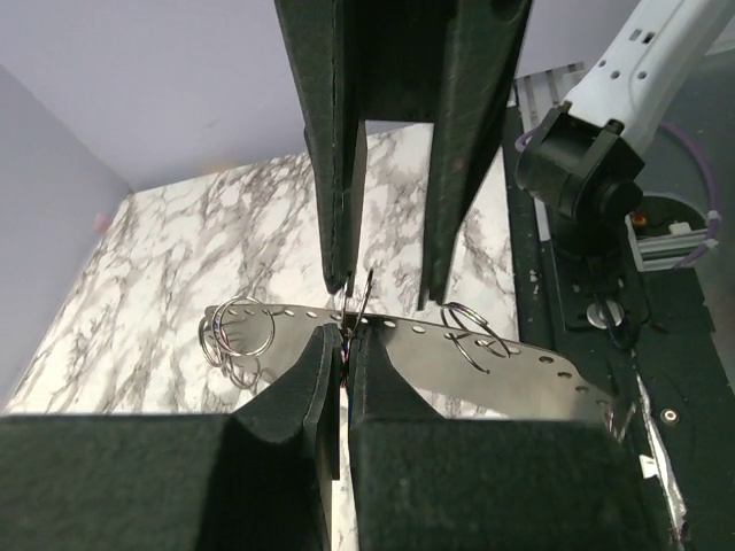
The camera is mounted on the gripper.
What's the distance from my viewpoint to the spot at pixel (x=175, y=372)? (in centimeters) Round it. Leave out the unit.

56

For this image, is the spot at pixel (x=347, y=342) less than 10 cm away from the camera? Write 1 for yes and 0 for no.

0

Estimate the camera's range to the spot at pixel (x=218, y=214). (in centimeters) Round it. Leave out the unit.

72

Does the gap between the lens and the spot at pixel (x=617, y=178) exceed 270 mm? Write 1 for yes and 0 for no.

1

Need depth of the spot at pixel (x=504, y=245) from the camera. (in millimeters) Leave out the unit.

493

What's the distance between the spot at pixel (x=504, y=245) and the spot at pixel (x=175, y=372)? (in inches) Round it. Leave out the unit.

17

